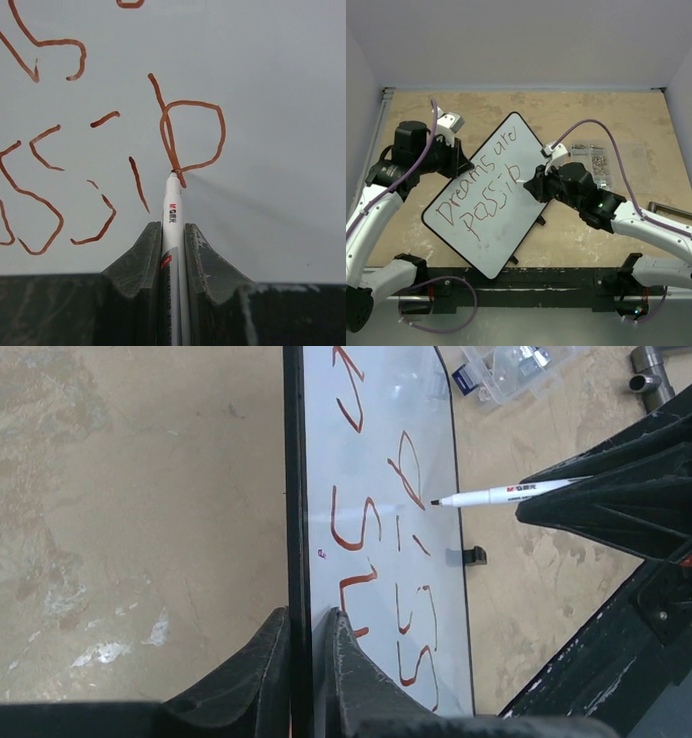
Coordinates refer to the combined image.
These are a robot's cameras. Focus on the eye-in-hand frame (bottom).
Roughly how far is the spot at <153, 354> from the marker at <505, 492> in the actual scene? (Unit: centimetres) 29.9 cm
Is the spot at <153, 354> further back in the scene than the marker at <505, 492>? yes
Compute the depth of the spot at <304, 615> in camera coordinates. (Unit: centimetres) 12.9 cm
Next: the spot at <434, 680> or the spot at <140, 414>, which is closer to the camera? the spot at <434, 680>
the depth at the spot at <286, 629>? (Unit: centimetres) 11.9 cm
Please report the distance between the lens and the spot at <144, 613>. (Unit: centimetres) 32.4 cm
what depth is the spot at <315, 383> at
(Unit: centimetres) 15.4 cm
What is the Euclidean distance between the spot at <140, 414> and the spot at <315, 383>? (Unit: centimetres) 24.8 cm
